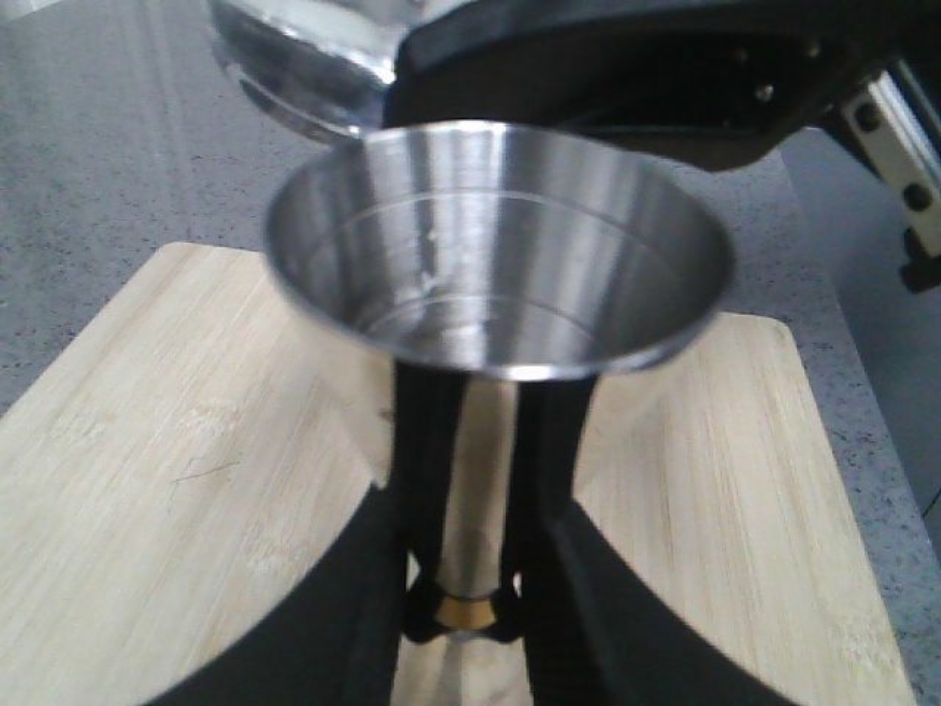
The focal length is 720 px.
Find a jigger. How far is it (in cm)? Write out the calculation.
Position in the image: (478, 271)
Opposite edges: (474, 122), (476, 637)
Span in pixels = √((476 − 474)² + (637 − 122)²) = 515 px
Real span ≈ 7.3 cm
Depth = focal length × real span / span in pixels = 720 × 7.3 / 515 = 10.2 cm
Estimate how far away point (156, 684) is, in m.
0.176
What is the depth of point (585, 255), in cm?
9.1
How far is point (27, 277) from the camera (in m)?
0.332
